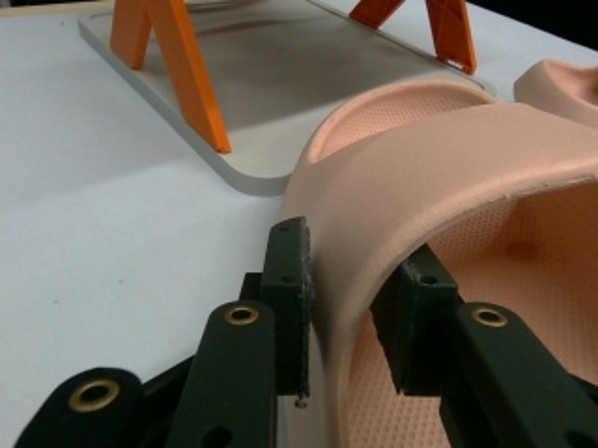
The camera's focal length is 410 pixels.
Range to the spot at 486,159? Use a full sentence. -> The spot at 486,159 is at a depth of 3.1 inches.
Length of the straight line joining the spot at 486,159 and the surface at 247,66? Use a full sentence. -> The straight-line distance between the spot at 486,159 and the surface at 247,66 is 9.9 inches.
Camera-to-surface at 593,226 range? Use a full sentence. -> The camera depth at the surface at 593,226 is 4.9 inches.
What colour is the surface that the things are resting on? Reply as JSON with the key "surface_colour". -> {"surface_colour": "white"}
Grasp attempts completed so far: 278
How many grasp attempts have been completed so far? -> So far, 278 grasp attempts have been completed.
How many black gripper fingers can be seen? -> Two
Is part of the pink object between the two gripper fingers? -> Yes, it is.
